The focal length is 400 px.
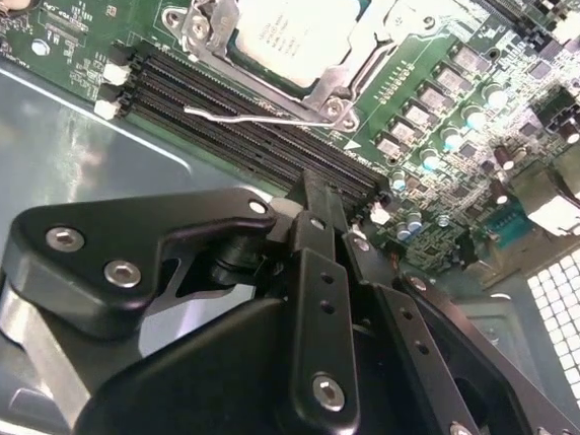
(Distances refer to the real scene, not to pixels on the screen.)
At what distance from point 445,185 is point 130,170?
0.548ft

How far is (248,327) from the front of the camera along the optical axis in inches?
3.07

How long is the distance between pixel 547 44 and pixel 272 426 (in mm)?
166

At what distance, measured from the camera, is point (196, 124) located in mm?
210

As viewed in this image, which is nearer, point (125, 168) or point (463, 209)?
point (125, 168)

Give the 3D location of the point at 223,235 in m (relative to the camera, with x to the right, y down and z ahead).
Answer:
(-0.016, 0.005, 0.099)

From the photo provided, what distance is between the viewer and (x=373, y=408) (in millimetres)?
73

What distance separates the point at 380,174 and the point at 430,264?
0.082m

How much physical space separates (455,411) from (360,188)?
161 millimetres

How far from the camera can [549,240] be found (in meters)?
0.207

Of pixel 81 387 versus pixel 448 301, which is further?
pixel 448 301

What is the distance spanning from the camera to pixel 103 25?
18.2 cm

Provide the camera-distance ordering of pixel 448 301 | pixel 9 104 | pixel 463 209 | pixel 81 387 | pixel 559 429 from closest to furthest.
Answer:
pixel 81 387, pixel 559 429, pixel 448 301, pixel 9 104, pixel 463 209

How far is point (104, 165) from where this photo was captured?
19.2 cm

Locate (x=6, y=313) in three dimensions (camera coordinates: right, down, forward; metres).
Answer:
(-0.051, 0.017, 0.070)

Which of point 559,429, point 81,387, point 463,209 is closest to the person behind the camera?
point 81,387

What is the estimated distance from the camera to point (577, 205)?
18.8 centimetres

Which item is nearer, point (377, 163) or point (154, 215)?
point (154, 215)

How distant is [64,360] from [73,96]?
18.5 cm

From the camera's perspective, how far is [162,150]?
218 millimetres

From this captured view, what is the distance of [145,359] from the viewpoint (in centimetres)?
6.4

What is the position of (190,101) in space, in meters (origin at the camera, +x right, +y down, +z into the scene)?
(-0.050, -0.058, 0.201)

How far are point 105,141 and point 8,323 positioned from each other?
0.149m
